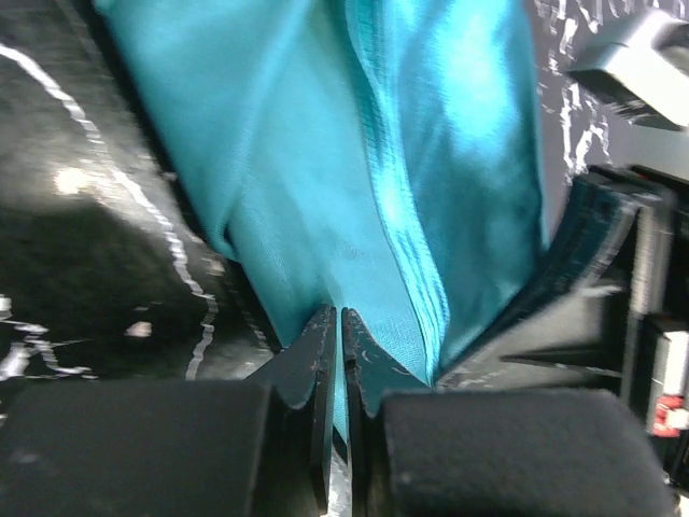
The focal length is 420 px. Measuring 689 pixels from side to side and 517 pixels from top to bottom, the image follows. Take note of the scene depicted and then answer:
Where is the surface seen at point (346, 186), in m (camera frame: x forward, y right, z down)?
(0.147, 0.000, -0.026)

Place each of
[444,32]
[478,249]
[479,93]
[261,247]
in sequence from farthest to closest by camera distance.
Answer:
[478,249]
[479,93]
[444,32]
[261,247]

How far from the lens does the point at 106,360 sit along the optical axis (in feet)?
0.366

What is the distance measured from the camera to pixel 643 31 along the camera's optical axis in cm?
13.6

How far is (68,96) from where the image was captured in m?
0.095

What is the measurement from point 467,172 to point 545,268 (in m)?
0.056

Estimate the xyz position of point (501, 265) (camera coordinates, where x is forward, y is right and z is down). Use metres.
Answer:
(0.216, 0.080, 0.002)

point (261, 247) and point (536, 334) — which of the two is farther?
point (536, 334)

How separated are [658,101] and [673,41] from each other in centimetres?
1.9

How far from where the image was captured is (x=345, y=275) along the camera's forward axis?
154 mm

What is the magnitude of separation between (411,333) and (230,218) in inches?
3.55

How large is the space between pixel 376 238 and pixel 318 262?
0.99 inches

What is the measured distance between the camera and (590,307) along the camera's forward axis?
0.171m

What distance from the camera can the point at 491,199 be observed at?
20.6 cm

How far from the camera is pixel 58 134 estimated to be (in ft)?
0.312

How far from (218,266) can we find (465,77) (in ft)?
0.435

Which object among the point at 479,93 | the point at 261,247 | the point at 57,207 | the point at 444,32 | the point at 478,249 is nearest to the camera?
the point at 57,207

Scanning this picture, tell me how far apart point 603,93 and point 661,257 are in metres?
0.068

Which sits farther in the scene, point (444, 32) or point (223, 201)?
point (444, 32)

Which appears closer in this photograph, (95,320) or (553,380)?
(95,320)

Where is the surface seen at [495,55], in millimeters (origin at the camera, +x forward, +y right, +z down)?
(188, 68, -94)

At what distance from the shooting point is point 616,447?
0.030 meters

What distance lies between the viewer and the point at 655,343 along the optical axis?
0.156 m
